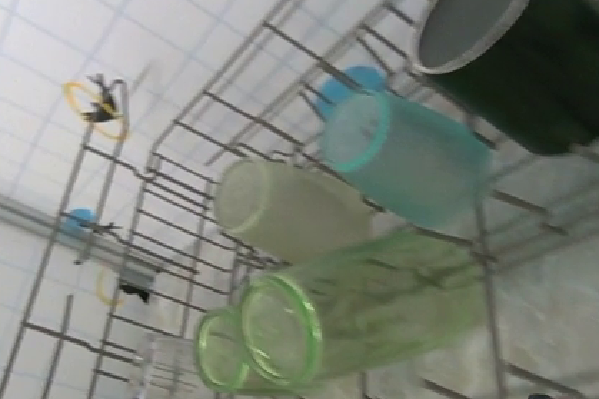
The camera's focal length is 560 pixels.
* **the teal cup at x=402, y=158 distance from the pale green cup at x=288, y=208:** 100 millimeters.
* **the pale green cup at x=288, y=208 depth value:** 412 millimeters.
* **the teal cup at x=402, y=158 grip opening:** 67 millimeters.
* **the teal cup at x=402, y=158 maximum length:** 111 millimeters.
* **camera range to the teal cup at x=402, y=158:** 341 millimeters.
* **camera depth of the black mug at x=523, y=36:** 266 millimeters.
